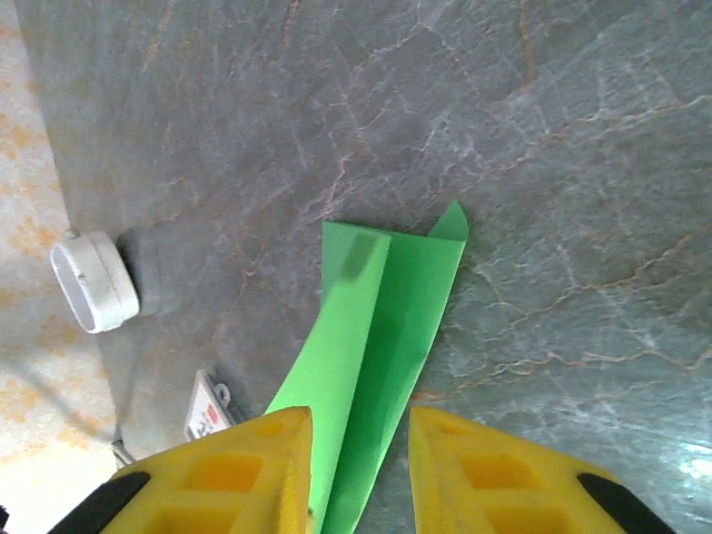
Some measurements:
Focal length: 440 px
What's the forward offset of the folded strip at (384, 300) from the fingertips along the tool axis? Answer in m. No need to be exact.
0.08 meters
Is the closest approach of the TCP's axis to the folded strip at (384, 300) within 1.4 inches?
Yep
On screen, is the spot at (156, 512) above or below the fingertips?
Below
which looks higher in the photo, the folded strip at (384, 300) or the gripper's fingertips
The folded strip at (384, 300)
